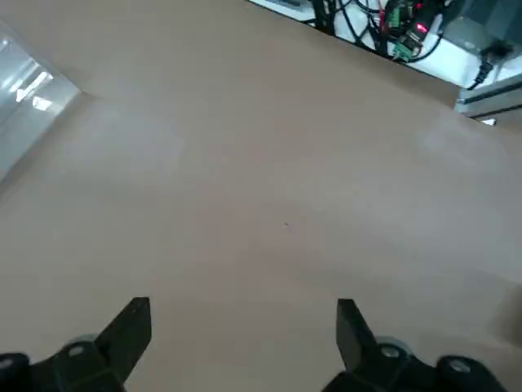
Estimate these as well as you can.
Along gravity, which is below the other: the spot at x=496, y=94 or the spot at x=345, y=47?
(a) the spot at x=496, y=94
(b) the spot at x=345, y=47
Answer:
b
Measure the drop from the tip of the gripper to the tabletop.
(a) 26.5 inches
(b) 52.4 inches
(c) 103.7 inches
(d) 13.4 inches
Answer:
d
